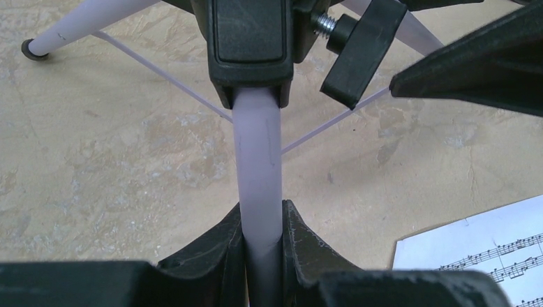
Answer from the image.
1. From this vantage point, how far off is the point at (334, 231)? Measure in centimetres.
27.6 cm.
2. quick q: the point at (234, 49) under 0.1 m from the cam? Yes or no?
Yes.
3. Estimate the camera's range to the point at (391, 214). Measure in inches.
11.1 in.
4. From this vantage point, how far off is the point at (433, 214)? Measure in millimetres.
284 mm.
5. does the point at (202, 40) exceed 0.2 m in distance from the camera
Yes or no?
Yes.
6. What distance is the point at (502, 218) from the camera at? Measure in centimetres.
28.5 cm.
